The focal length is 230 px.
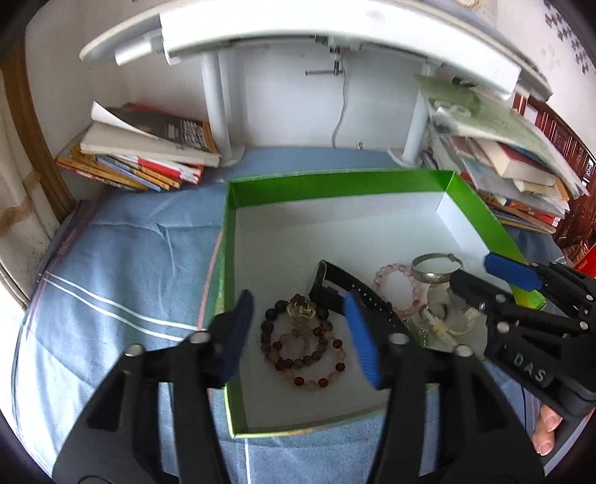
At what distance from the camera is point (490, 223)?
188 millimetres

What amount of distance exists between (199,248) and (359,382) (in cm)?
21.1

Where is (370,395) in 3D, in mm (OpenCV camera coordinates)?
(57, 126, 143)

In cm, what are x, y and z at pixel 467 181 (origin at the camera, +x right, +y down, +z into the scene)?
(21.5, -7.0, 22.5)

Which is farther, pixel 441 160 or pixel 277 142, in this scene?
pixel 277 142

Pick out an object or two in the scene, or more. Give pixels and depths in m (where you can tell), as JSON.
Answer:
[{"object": "beaded bracelets", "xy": [301, 354]}, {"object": "blue-clothed tabletop", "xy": [123, 267], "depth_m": 0.218}, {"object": "green box", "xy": [336, 182], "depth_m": 0.225}]

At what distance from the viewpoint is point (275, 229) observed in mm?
257

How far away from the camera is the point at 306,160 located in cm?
39.7

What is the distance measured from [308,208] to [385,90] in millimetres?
306

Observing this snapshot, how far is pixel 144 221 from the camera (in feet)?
0.885

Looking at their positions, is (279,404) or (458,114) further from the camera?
(458,114)

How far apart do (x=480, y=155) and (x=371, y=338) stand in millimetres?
287

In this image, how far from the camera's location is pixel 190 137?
313 mm

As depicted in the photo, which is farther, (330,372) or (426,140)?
(426,140)

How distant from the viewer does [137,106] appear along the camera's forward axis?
0.306m

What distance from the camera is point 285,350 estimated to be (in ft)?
0.557

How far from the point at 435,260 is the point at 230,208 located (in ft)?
0.754

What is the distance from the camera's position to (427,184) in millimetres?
247
